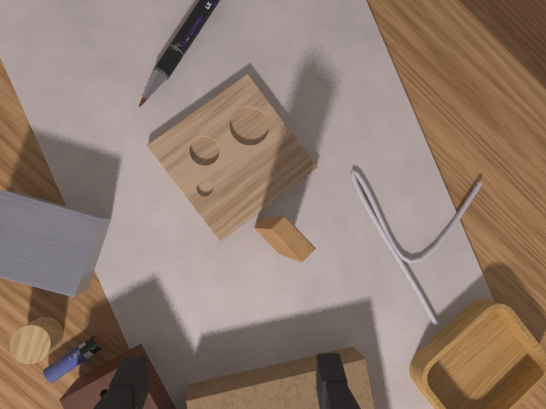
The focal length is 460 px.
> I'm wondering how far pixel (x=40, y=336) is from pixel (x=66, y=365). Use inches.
1.6in
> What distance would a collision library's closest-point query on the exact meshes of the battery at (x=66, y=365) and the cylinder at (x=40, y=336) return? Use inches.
0.4in
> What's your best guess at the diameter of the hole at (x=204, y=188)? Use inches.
0.6in
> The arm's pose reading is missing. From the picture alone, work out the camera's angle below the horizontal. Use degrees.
81°
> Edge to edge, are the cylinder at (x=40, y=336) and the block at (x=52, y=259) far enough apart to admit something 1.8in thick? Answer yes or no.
no
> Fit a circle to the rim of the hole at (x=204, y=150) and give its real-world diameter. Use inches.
1.1in
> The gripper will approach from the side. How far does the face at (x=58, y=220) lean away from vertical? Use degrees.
90°
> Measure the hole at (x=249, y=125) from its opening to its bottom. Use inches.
0.2in
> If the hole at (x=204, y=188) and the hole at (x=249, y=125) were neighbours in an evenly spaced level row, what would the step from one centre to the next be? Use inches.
2.9in
